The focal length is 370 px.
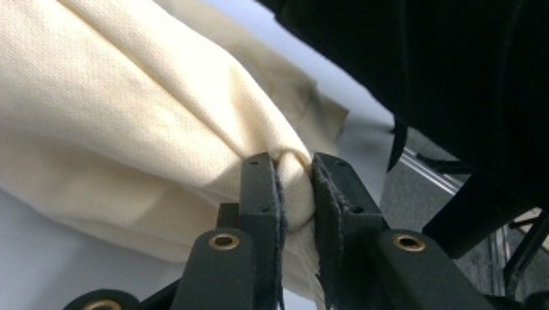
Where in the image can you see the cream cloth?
(72,85)

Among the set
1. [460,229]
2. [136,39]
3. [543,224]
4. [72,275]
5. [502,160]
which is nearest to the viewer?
[136,39]

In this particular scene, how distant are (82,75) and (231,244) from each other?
5.8 centimetres

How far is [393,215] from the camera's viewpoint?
48.92 inches

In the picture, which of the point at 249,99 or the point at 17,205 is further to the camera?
the point at 17,205

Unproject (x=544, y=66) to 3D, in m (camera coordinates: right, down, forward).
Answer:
(0.193, -0.063, 0.269)

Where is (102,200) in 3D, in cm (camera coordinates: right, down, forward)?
(-6.9, 1.8, 14.4)

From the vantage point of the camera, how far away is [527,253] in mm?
1225

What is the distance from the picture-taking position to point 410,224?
124.8 centimetres

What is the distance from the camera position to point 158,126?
0.095 meters

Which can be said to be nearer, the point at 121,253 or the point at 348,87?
the point at 121,253

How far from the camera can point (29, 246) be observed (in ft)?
0.516

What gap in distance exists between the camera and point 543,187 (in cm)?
32.9

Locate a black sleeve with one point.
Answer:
[451, 34]

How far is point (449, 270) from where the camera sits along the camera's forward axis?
0.062m

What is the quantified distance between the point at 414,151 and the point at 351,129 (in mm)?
1245

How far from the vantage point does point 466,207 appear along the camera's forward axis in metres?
0.449

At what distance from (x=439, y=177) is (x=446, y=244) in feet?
3.461

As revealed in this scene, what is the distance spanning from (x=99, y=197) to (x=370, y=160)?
205mm
